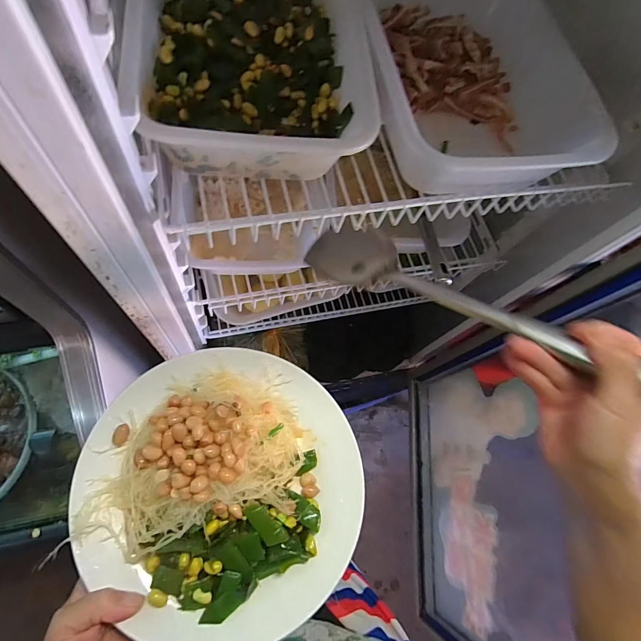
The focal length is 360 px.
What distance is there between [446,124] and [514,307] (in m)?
0.345

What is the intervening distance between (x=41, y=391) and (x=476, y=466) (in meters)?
0.874

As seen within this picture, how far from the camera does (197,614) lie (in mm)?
269

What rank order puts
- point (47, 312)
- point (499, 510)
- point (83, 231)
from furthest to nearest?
1. point (499, 510)
2. point (47, 312)
3. point (83, 231)

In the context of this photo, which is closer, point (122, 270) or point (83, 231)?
point (83, 231)

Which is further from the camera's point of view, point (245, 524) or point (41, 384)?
point (41, 384)

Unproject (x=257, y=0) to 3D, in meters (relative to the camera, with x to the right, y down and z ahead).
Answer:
(-0.067, -0.326, 0.387)

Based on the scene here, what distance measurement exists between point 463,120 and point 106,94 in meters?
0.380

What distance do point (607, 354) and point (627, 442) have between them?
2.36 inches

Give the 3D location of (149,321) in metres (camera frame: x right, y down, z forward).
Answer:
(-0.175, 0.003, 0.356)

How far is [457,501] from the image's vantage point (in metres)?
0.776

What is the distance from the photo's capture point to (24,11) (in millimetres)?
128

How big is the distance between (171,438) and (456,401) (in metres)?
0.718

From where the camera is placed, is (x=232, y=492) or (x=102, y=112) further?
(x=232, y=492)

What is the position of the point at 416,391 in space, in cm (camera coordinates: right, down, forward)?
(25.3, 19.5, 98.5)

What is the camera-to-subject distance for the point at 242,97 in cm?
37.2

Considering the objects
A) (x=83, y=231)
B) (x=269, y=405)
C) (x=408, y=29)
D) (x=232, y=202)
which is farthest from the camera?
(x=232, y=202)

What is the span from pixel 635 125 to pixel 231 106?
0.435 m

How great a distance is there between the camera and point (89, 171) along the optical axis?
0.181m

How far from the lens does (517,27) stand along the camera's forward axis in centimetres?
45.9

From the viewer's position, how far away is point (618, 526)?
10.23 inches

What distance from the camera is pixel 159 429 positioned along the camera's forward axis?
0.998ft

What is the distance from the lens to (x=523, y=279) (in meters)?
0.619
